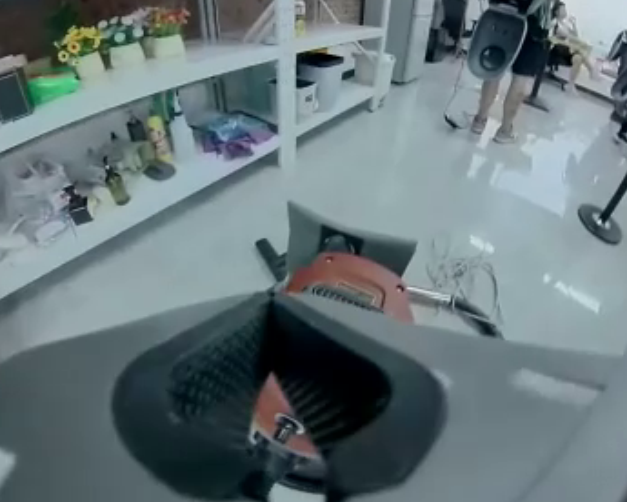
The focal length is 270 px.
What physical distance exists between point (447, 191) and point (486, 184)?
0.273m

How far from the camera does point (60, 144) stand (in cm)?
85.7

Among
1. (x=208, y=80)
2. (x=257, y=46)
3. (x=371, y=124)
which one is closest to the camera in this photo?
(x=257, y=46)

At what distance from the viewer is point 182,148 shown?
956 millimetres

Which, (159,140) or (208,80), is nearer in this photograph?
(159,140)

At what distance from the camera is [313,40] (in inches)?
38.79

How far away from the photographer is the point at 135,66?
65.1cm

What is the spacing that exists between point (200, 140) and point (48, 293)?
0.887m

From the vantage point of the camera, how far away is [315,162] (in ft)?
4.499

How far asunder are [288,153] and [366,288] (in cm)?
102.8

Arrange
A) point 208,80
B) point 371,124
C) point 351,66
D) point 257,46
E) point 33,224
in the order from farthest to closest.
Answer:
point 351,66
point 371,124
point 208,80
point 257,46
point 33,224

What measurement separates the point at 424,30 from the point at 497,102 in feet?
3.323

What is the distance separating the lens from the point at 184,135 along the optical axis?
92.4cm

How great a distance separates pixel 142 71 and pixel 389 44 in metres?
2.281

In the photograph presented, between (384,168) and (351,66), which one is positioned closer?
(384,168)

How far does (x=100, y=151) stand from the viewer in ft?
3.217

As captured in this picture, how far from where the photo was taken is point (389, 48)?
6.656ft

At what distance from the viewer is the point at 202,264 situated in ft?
3.091

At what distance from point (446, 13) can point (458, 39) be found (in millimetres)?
505

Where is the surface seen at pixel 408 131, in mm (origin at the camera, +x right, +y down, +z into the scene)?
(641, -745, 1659)

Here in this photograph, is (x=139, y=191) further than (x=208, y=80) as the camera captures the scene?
No

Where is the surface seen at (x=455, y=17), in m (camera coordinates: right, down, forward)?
(2.491, -3.536, 3.210)

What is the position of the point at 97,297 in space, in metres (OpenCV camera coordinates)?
(-0.716, 0.202, 0.796)
